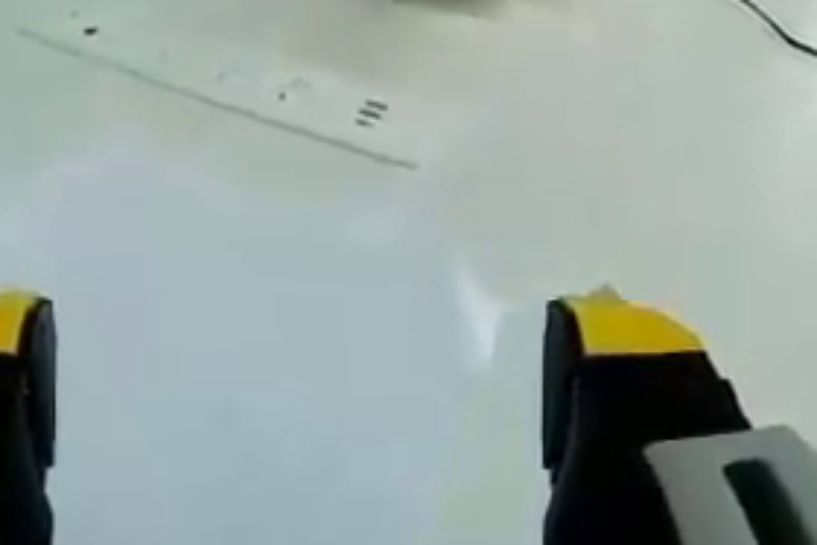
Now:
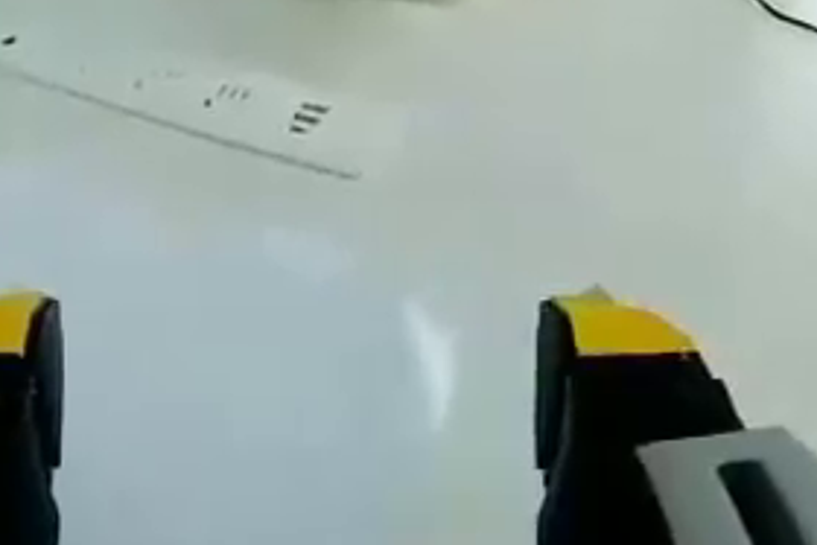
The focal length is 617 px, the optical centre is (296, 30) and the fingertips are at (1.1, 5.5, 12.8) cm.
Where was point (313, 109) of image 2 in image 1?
[375, 106]
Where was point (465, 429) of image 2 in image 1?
[498, 413]
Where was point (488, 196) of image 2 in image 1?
[528, 194]
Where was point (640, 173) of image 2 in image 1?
[661, 183]
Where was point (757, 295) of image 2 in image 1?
[759, 299]
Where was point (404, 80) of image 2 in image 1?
[455, 84]
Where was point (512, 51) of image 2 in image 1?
[550, 64]
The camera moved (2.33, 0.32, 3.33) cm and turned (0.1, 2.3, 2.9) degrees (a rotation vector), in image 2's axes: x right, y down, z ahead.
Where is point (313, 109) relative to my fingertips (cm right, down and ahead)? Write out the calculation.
Same point in image 1: (375, 106)
Lens distortion: small
Corrected for the turn = (375, 106) rotated by (-0.1, -2.3, -2.9) degrees = (354, 103)
Parallax in x = 354 − 313 = 41 px
Pixels from centre = 354 − 296 = 58 px
Depth = (focal length × move right − pixels from centre × move ahead) ÷ parallax = (617 × 2.33 − 58 × 3.33) ÷ 41 = (1437.61 − 193.14) ÷ 41 = 1244.47 ÷ 41 = 30.4 cm
Right of the camera = (x − centre x) × depth ÷ focal length = (313 − 296) × 30.4 ÷ 617 = 0.8 cm
Down from the camera = (y − centre y) × depth ÷ focal length = (109 − 30) × 30.4 ÷ 617 = 3.9 cm
From the fingertips = (right, down, depth) − fingertips = (0.8, 3.9, 30.4) − (1.1, 5.5, 12.8) = (-0.3, -1.6, 17.6) cm
Is that point where the fingertips would close? no
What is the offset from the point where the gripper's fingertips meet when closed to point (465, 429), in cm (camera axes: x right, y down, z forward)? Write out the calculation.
Same point in image 1: (498, 413)
Lens distortion: too large to triangulate
Estimated depth ≈ 14.6 cm
Right of the camera ≈ 4.9 cm
Down from the camera ≈ 11.6 cm
From the fingertips = (right, down, depth) − fingertips = (4.9, 11.6, 14.6) − (1.1, 5.5, 12.8) = (3.8, 6.1, 1.8) cm
Is that point where the fingertips would close? no
